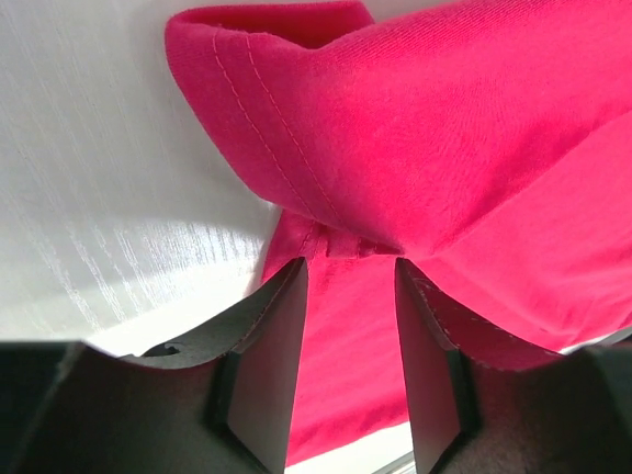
Is the pink cloth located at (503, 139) positioned to the left or right of the gripper in this frame?
(A) right
(B) left
(A) right
What's the forward offset of the pink cloth from the fingertips along the tool axis?
(A) 0.042 meters
(B) 0.084 meters
(A) 0.042 meters
